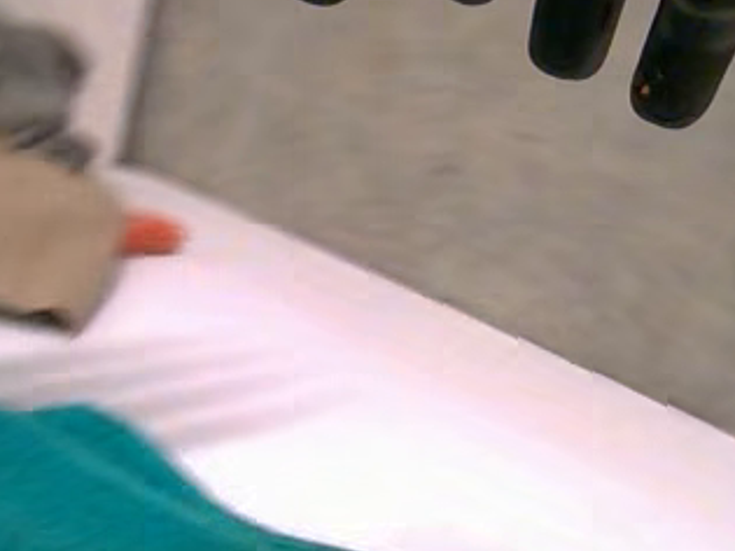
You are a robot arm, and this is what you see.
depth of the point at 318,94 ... 80.4 centimeters.
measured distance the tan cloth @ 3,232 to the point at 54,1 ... 41.4 centimeters.
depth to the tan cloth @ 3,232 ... 47.2 centimeters.
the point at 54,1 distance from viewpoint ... 81.1 centimeters.
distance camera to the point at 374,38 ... 76.8 centimeters.
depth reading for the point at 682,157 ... 63.6 centimeters.
